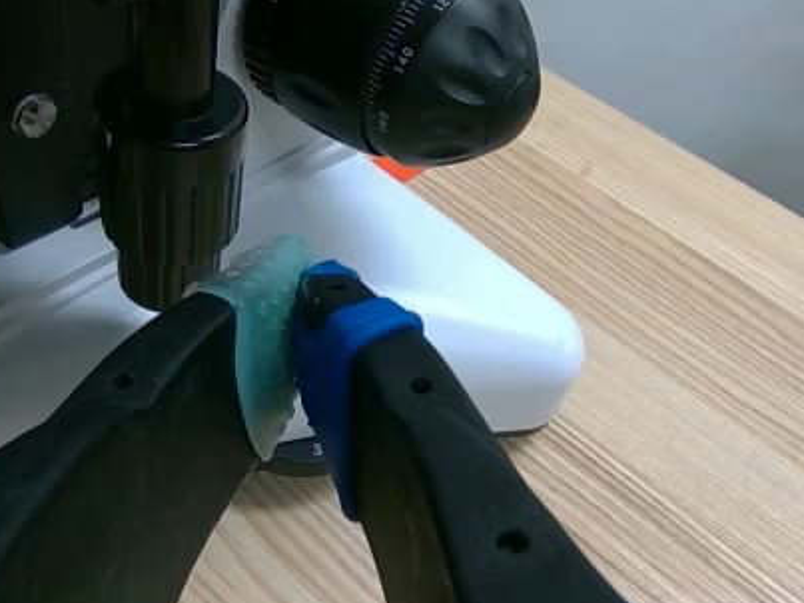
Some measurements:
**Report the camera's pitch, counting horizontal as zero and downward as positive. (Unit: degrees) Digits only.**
46

